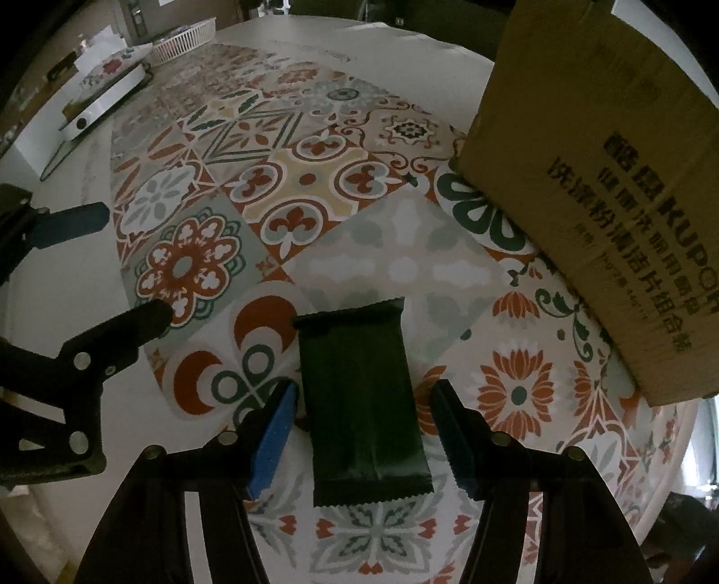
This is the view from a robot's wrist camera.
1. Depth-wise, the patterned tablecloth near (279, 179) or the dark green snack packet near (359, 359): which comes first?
It looks like the dark green snack packet is nearer.
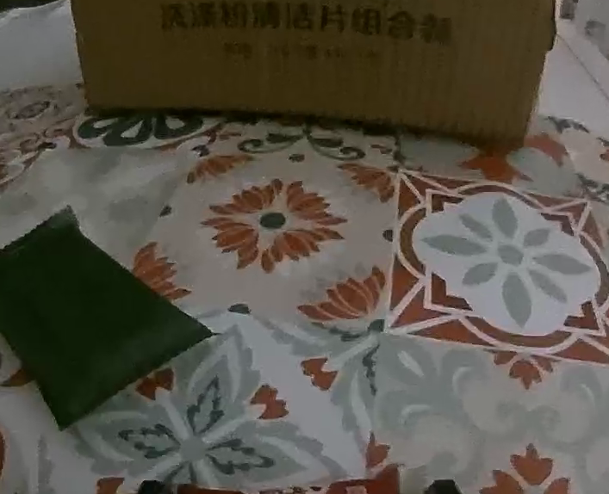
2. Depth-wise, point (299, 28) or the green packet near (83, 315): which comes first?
It looks like the green packet near (83, 315) is nearer.
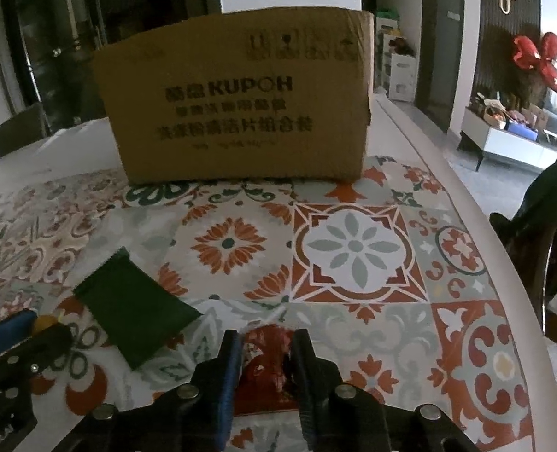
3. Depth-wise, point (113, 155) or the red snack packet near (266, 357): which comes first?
It looks like the red snack packet near (266, 357) is nearer.
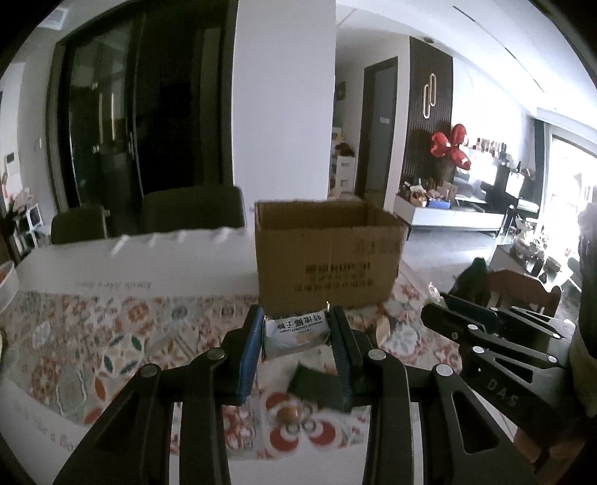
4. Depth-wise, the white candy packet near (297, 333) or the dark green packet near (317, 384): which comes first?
It looks like the white candy packet is nearer.
